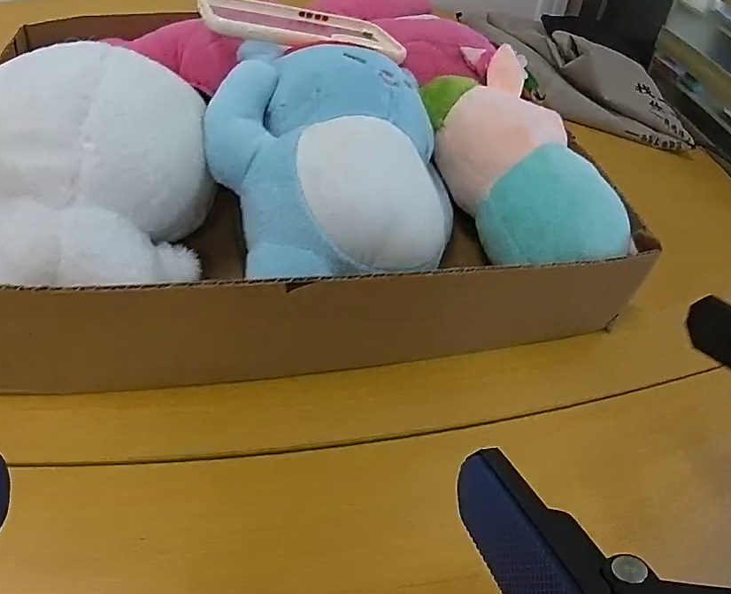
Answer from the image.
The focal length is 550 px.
Query: Does the surface at (654, 118) or the surface at (263, 264) sit farther from the camera? Use a full sentence.
Result: Of the surface at (654, 118) and the surface at (263, 264), the one sitting further away is the surface at (654, 118).
Query: I'm trying to tell which is farther from the camera, the surface at (29, 412) or the surface at (562, 97). Use a full sentence.
Result: From the camera's viewpoint, the farther of the surface at (29, 412) and the surface at (562, 97) is the surface at (562, 97).
Query: Can you measure the surface at (72, 190) to the surface at (654, 118)? Answer in cm. Use a full sentence.
Result: A straight line from the surface at (72, 190) to the surface at (654, 118) would be 77.9 centimeters long.
Query: Quick one: depth of the surface at (72, 190)? Answer in cm. Use a full sentence.
Result: From the lens, the surface at (72, 190) is about 22.8 centimeters away.
Query: Depth estimate for the surface at (424, 523), please. Answer in cm. Use a full sentence.
Result: In this image, the depth of the surface at (424, 523) is roughly 25.7 centimeters.
Query: Distance of the surface at (627, 464) from camera < 20 centimeters? (yes/no)
Result: No.
